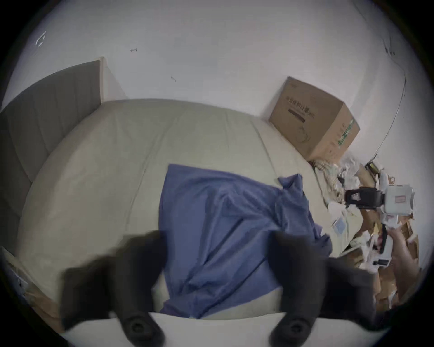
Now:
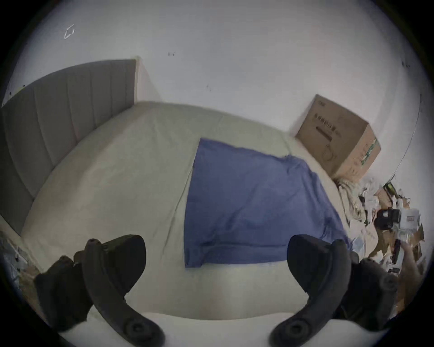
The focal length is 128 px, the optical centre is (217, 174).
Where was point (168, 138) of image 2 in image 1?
[128, 137]
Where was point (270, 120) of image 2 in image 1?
[240, 106]
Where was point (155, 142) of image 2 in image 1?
[116, 143]
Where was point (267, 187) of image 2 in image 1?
[229, 176]
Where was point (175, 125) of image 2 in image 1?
[137, 122]
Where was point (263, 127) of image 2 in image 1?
[232, 114]
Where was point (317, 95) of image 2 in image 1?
[288, 77]
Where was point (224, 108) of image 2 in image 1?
[190, 98]
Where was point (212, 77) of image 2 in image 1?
[175, 68]
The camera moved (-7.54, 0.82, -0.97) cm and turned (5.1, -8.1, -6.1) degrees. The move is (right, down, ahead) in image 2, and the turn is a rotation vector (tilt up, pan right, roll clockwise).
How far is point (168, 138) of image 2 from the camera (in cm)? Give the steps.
In image 1: (128, 137)
Lens distortion: too large to triangulate
Estimated depth ≈ 49.6 cm
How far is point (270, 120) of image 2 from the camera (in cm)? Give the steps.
In image 1: (240, 106)
Lens distortion: too large to triangulate
Estimated depth ≈ 101.2 cm
